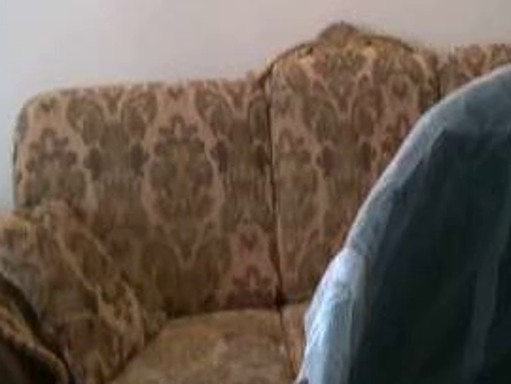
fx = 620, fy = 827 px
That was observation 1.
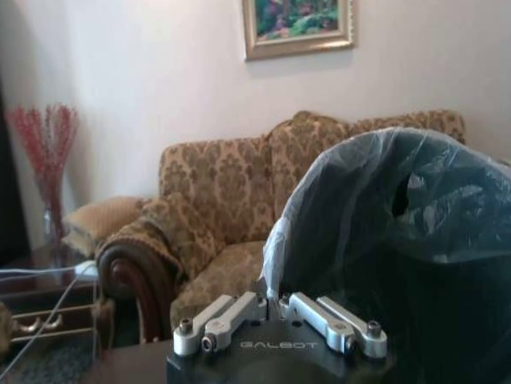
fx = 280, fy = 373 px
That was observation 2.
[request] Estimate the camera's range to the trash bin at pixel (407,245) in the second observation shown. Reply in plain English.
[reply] The depth is 0.30 m.
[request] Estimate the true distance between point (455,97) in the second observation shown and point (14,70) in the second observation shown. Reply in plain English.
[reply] 3.31 m
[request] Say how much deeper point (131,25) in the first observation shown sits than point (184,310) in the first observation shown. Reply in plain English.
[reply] Something like 0.32 m.
